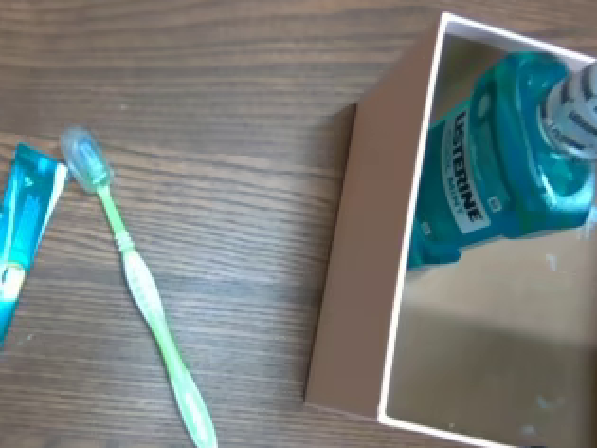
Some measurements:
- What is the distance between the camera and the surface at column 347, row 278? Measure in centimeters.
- 32.5 centimeters
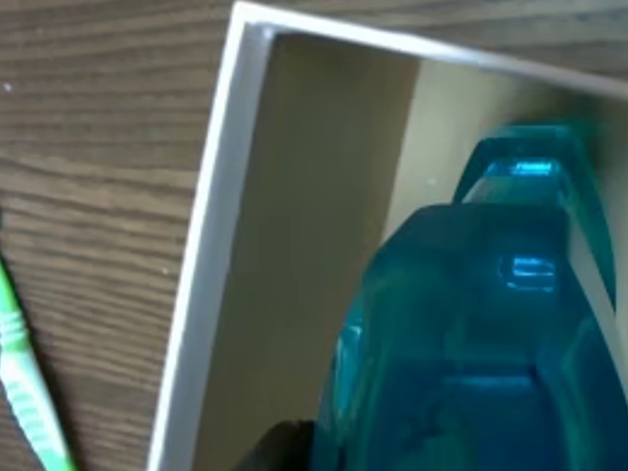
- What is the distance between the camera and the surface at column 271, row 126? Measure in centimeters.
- 14.4 centimeters
